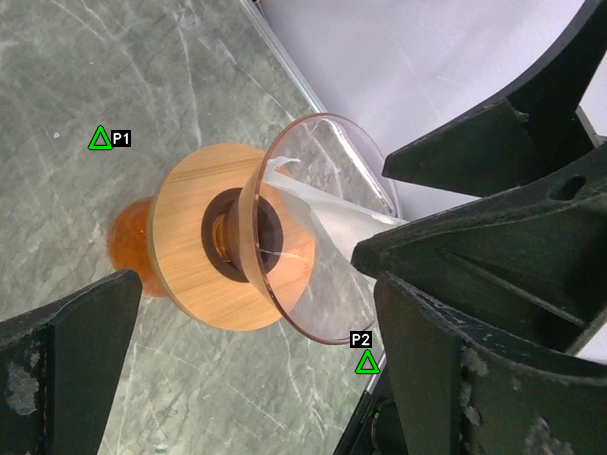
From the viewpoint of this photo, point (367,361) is 52.3 cm away.
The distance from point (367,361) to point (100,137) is 40.0 cm.
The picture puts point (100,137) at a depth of 34.3 cm.
